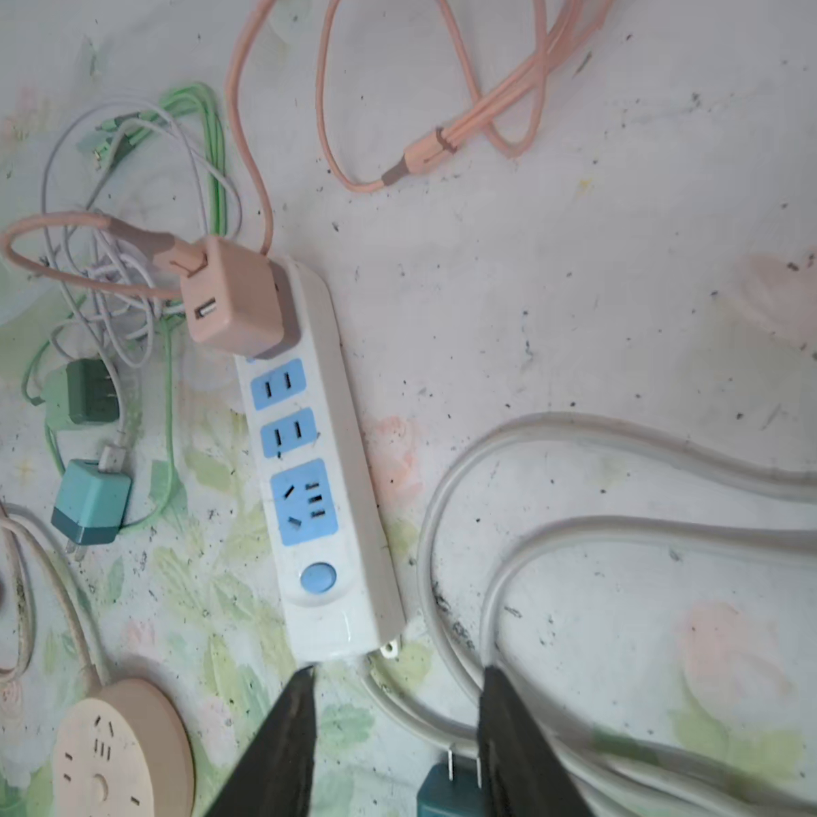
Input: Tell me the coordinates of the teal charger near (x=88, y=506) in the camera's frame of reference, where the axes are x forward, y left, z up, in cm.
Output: [29.7, 20.0, -4.5]
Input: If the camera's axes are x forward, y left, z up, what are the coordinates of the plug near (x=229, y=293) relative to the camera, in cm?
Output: [18.6, 6.8, 5.3]
